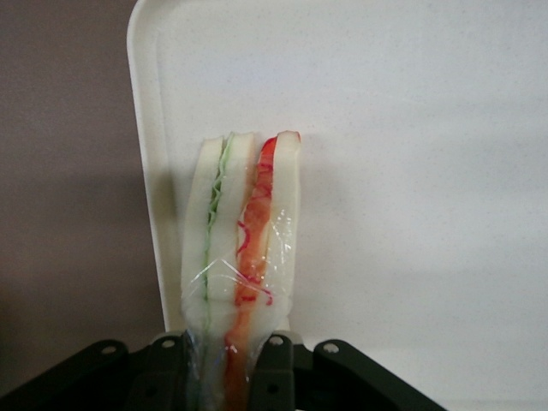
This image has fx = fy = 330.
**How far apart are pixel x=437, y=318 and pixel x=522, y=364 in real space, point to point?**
About 6.1 cm

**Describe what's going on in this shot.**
A black gripper is at the bottom of the frame with a sandwich in clear wrap between its jaws. The sandwich has white bread with green and red fillings. Behind it is an off-white tray with a rounded corner, on a brownish surface.

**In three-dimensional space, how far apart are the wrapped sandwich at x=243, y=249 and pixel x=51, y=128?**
About 14.5 cm

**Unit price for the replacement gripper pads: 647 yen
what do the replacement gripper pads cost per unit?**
647 yen

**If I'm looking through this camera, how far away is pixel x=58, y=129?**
About 19.2 cm

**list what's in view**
A wrapped sandwich, an off-white tray, a brownish surface and black gripper jaws.

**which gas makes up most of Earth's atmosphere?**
Nitrogen

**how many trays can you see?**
One tray

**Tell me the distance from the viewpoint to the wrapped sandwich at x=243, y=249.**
About 13.6 cm

